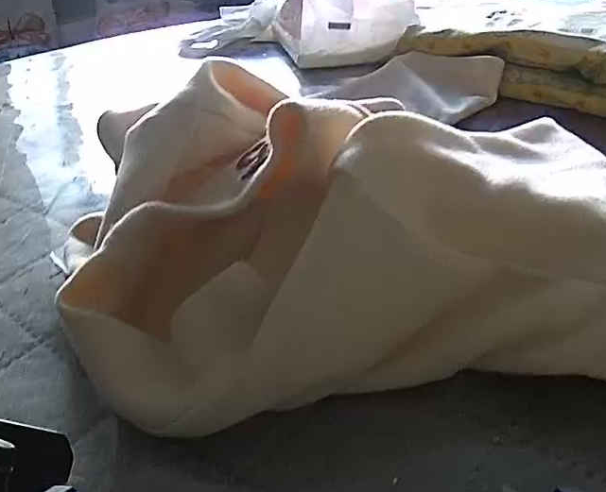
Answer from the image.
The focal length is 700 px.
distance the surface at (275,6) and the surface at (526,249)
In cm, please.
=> 44.1
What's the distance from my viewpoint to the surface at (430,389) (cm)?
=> 20.3
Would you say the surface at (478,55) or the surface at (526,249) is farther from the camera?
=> surface at (478,55)
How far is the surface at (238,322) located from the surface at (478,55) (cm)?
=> 29.5
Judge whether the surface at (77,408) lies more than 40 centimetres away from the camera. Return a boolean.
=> False
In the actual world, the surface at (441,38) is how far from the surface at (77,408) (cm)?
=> 32.8
